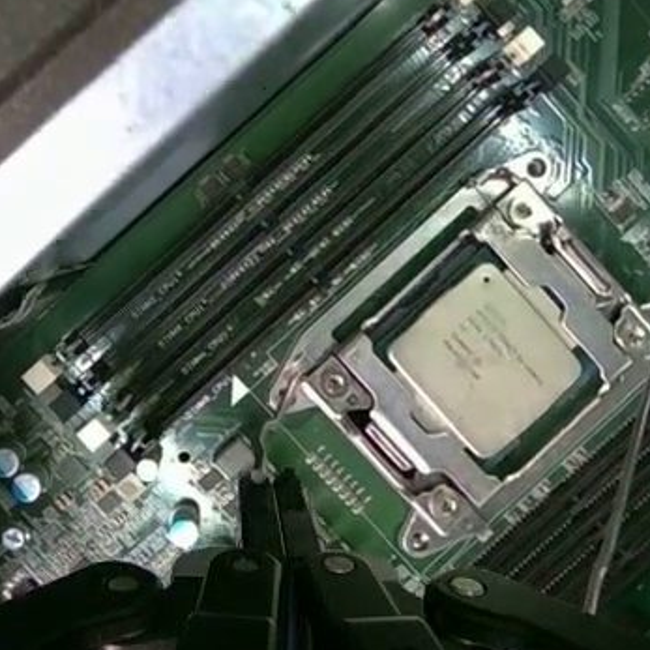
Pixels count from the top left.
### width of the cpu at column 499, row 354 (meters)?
0.043 m wide.

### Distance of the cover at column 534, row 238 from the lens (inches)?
Approximately 7.9 in.

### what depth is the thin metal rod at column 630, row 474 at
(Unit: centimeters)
It's roughly 19.9 cm from the lens.

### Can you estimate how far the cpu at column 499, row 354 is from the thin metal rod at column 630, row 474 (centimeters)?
They're about 4.8 cm apart.

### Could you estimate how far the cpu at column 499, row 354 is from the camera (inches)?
The depth is 7.8 in.

